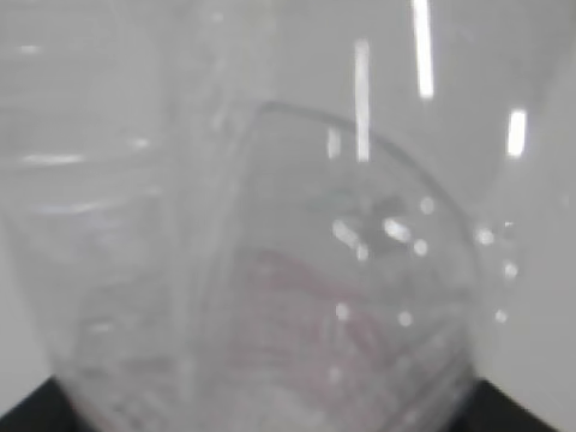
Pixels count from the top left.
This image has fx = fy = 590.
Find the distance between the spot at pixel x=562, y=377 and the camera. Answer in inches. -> 10.2 inches
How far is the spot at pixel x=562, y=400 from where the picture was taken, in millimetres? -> 255 millimetres
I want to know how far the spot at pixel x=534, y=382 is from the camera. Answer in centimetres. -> 26.2 centimetres
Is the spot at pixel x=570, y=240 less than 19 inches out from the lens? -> yes
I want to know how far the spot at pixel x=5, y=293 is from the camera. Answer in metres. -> 0.426 metres
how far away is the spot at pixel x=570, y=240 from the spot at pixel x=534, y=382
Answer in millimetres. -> 66 millimetres
